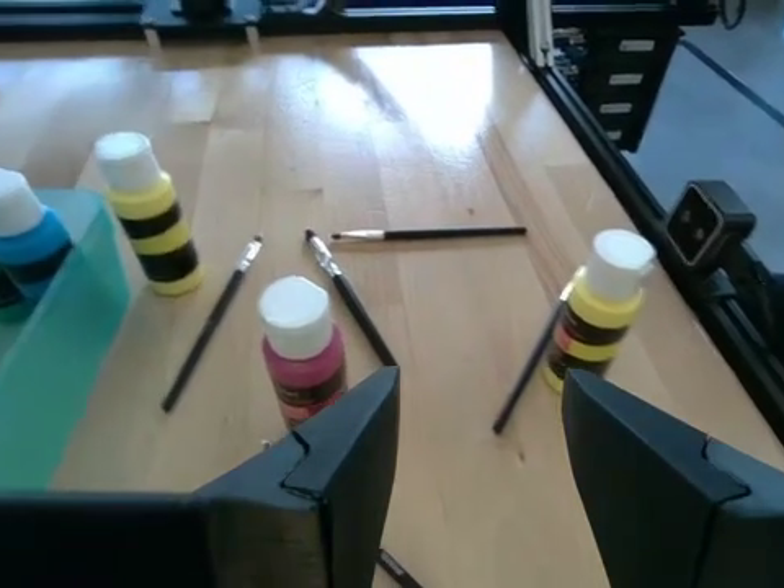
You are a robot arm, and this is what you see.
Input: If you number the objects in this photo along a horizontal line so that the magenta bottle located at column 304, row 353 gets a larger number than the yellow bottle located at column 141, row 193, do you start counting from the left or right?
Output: left
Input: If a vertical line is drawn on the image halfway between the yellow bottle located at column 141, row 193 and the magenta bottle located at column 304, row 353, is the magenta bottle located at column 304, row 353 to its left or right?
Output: right
